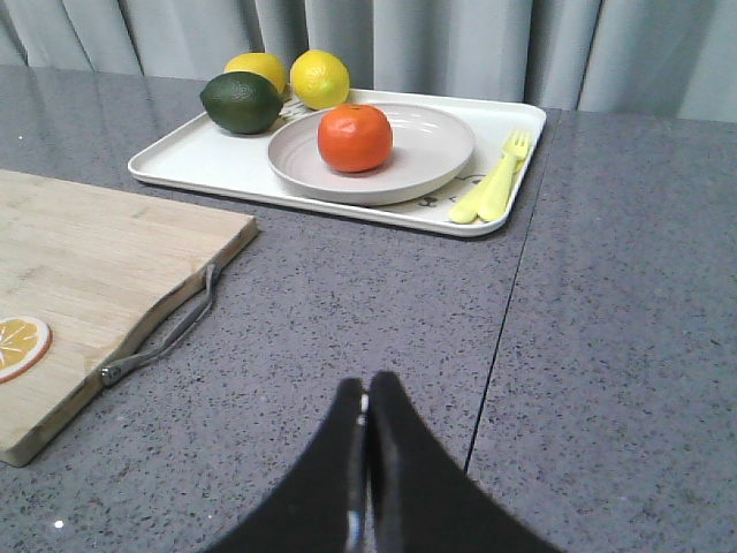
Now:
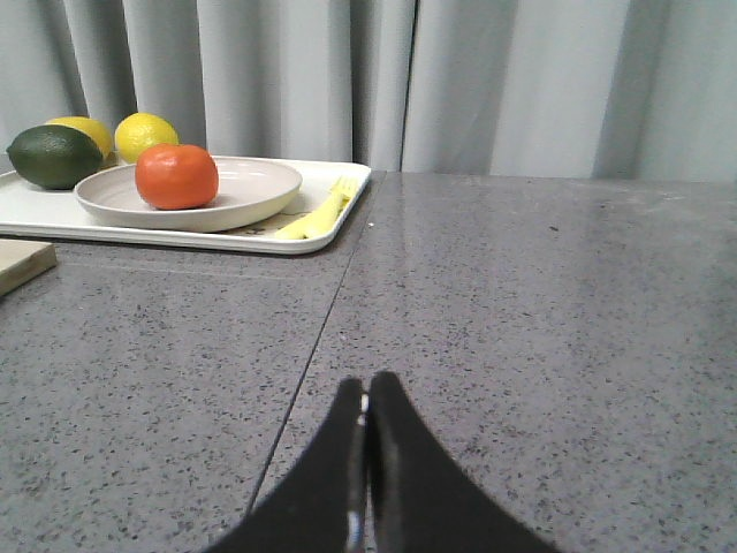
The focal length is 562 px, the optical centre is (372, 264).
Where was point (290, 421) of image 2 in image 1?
[476, 449]
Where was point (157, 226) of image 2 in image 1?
[341, 200]
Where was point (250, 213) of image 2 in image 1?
[425, 188]
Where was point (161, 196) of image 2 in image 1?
[342, 162]
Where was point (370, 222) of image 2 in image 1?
[543, 191]
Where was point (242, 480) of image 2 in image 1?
hidden
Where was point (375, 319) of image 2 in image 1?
[551, 333]
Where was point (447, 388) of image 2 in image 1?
[625, 432]
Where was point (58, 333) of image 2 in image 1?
[271, 319]
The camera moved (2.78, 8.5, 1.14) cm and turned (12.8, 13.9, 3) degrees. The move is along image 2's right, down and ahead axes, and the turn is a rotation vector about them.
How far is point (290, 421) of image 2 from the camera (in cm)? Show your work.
Same point in image 1: (476, 449)
Lens distortion: small
With the camera's turn undone = (476, 449) rotated by (-12.8, -13.9, -3) degrees = (355, 594)
Parallax in y = 594 − 421 = 173 px
Pixels from centre = 594 − 264 = 330 px
Depth = (focal length × move down − pixels from centre × move ahead) / parallax = (562 × 8.5 − 330 × 1.14) / 173 = (4777 − 376.2) / 173 = 4400.8 / 173 = 25.4 cm
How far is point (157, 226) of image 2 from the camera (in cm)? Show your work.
Same point in image 1: (341, 200)
Lens distortion: small
With the camera's turn undone = (341, 200) rotated by (-12.8, -13.9, -3) degrees = (199, 332)
Parallax in y = 332 − 226 = 106 px
Pixels from centre = 332 − 264 = 68 px
Depth = (focal length × move down − pixels from centre × move ahead) / parallax = (562 × 8.5 − 68 × 1.14) / 106 = (4777 − 77.52) / 106 = 4699.48 / 106 = 44.3 cm
